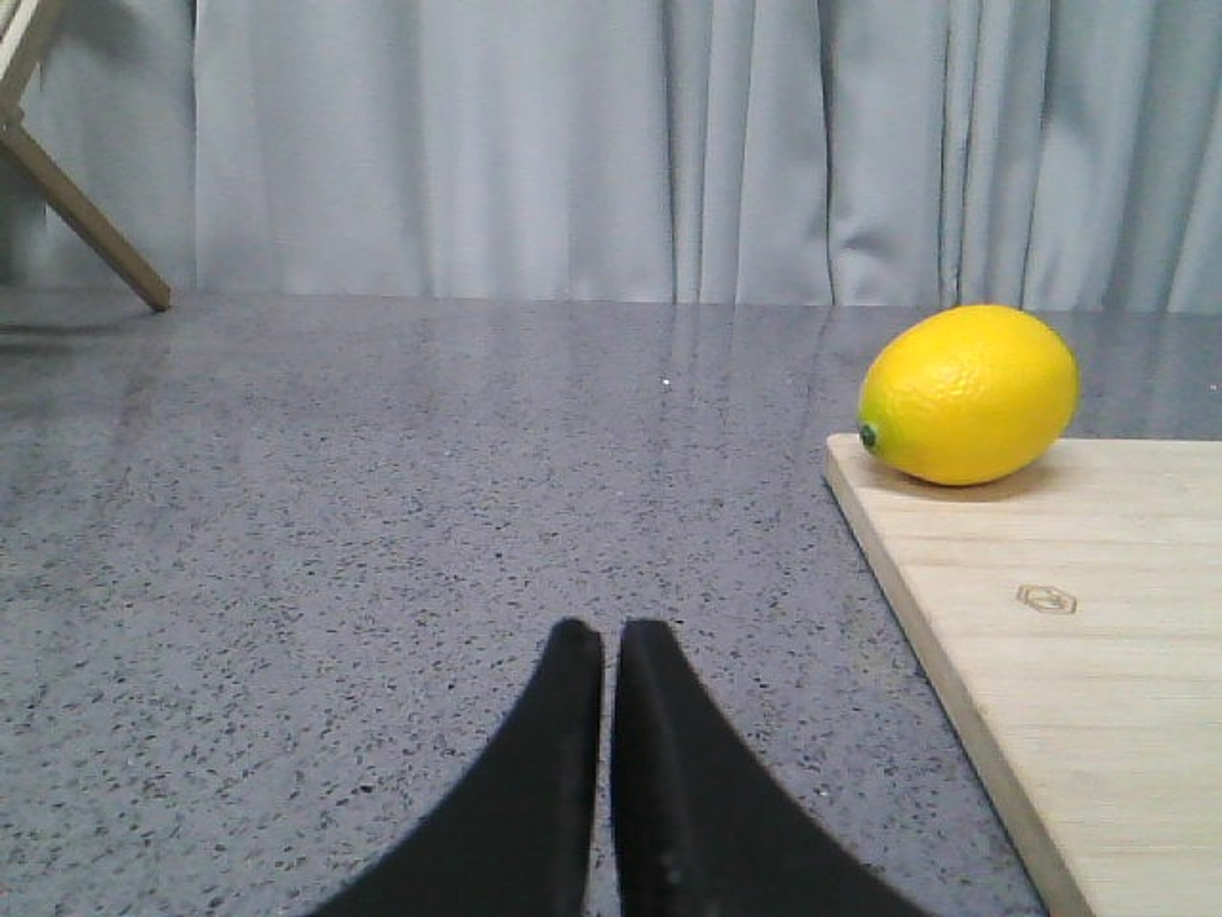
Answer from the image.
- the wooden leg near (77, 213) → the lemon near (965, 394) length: 0.518 m
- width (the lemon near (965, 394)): 0.079 m
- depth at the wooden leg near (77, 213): 0.571 m
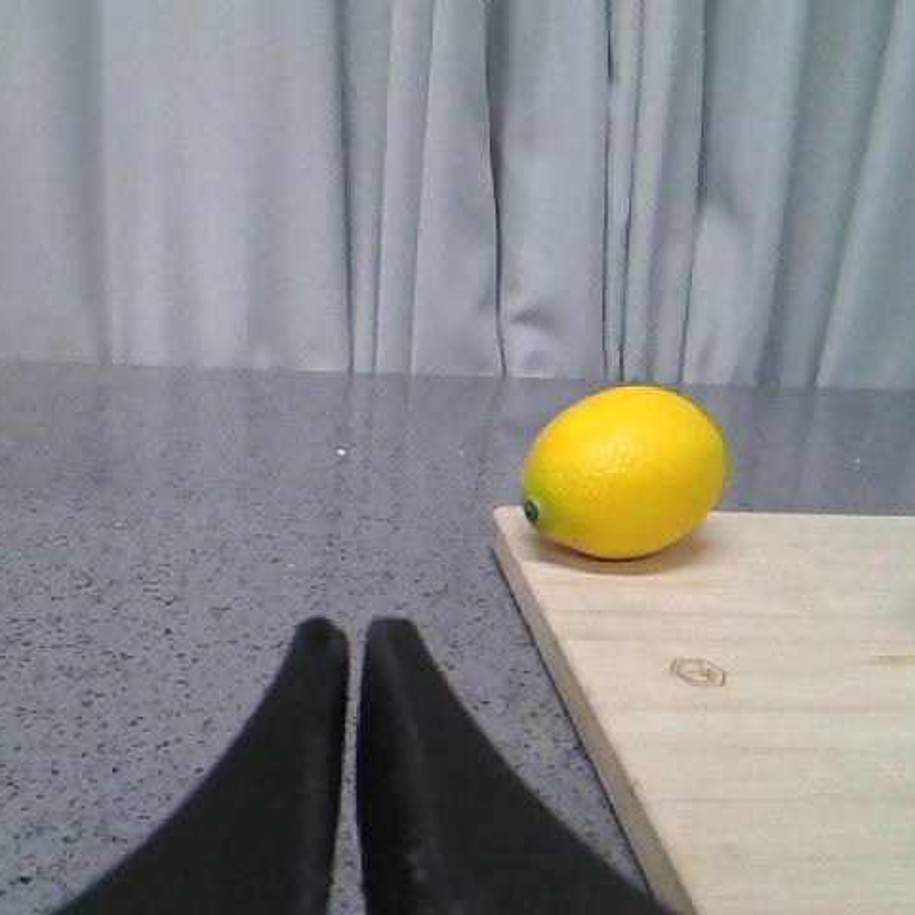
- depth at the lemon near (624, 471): 0.351 m
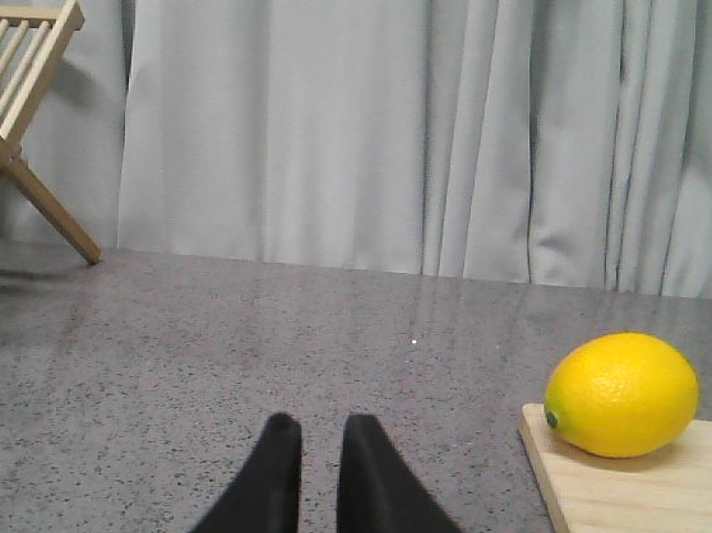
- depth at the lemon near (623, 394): 0.334 m
